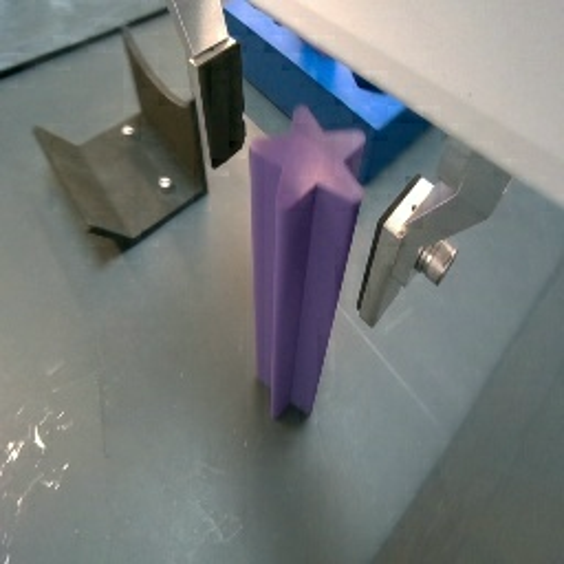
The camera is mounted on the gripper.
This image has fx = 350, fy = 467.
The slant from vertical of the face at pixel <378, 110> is 89°.
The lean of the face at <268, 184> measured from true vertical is 3°.
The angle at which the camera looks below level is 54°.
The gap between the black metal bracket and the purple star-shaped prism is 13.7 cm.
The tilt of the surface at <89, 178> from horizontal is 49°.
